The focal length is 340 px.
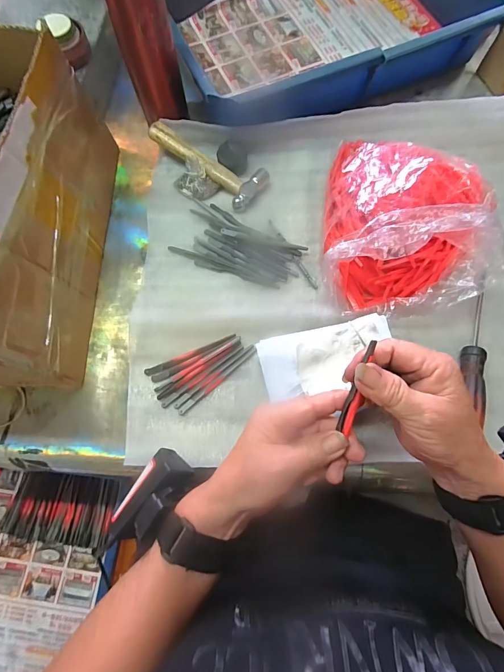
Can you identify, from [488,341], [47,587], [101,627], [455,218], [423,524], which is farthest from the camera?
[47,587]

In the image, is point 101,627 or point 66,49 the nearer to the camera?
point 101,627

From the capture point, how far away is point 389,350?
22.9 cm

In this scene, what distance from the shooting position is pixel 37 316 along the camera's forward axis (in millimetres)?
297

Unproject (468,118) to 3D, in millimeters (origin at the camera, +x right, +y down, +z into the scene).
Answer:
(282, -283, 424)

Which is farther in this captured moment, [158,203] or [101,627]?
[158,203]

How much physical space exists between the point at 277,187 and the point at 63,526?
24.24 inches

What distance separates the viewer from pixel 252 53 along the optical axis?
1.618 ft

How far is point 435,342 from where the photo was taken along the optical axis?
368 mm

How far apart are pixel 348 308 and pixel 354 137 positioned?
0.789ft

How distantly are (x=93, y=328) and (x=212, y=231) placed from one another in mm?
175

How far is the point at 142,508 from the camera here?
266 mm

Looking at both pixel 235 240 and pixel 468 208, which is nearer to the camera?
pixel 468 208

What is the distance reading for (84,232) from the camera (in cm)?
36.4

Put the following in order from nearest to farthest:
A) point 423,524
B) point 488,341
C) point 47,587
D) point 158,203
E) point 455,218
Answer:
point 455,218 < point 423,524 < point 488,341 < point 158,203 < point 47,587

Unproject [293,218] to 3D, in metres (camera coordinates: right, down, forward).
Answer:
(0.052, -0.145, 0.412)

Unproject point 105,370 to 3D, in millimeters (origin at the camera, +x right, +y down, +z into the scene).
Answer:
(-157, 36, 367)

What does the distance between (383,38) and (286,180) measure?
0.311m

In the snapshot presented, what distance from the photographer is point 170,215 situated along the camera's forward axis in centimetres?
41.2

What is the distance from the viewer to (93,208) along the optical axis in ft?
1.245

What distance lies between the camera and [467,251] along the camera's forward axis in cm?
32.4

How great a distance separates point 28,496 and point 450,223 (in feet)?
2.346

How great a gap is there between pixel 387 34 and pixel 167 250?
491mm
